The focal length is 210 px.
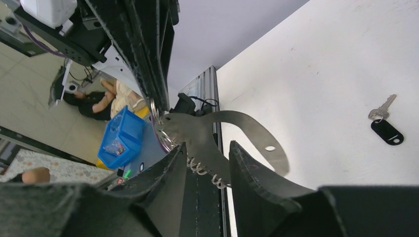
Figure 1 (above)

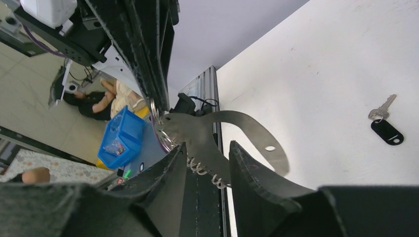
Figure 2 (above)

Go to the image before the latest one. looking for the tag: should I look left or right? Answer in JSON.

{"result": "right"}

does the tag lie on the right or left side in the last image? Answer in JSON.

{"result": "right"}

